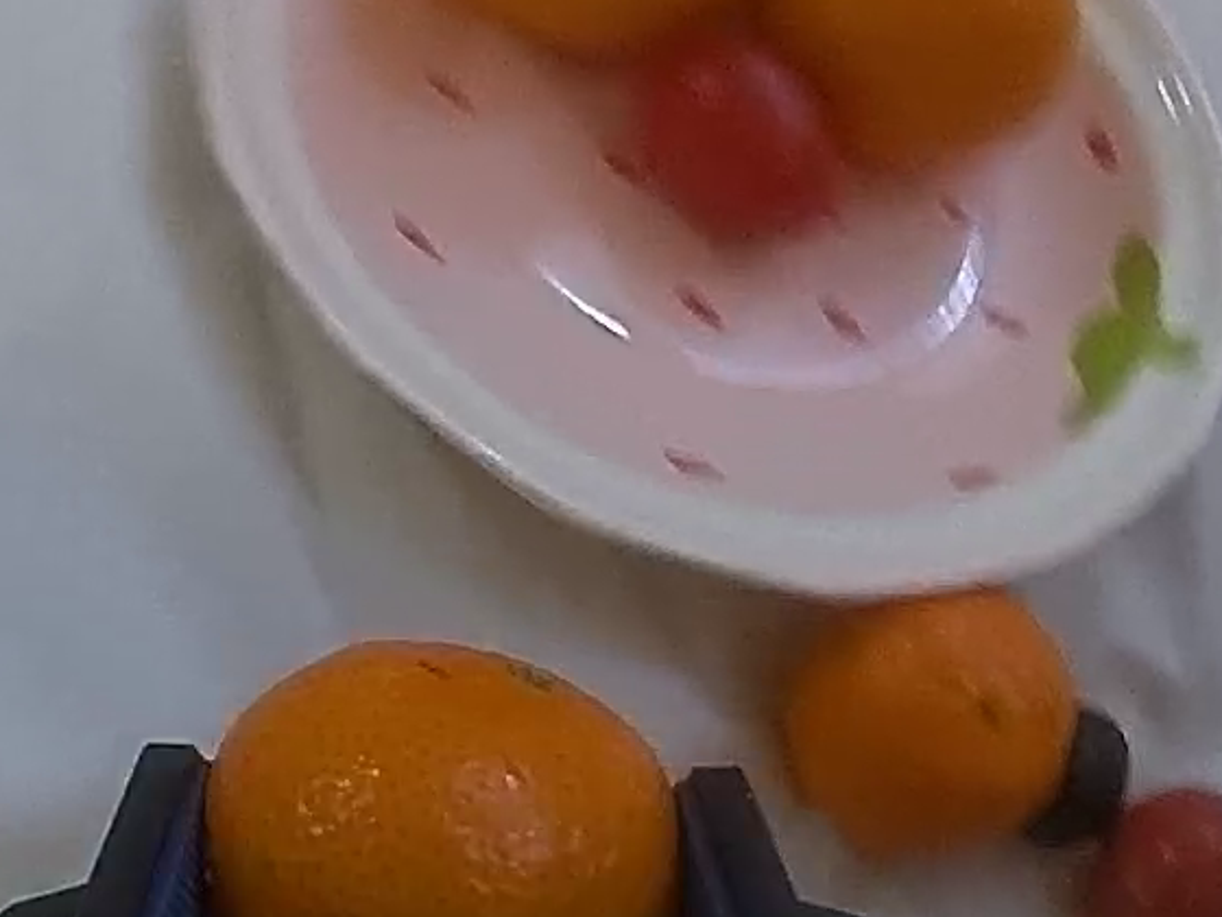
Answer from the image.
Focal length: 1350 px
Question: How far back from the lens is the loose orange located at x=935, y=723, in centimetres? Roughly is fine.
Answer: ~18 centimetres

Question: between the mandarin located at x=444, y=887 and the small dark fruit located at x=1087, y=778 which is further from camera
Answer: The small dark fruit

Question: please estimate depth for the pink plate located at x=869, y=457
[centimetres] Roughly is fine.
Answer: ~21 centimetres

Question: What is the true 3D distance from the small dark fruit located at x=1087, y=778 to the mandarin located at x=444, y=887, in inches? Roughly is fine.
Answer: ~5 inches

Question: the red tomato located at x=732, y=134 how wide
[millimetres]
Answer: ~33 millimetres

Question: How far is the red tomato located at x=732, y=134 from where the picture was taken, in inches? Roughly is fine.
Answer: ~8 inches

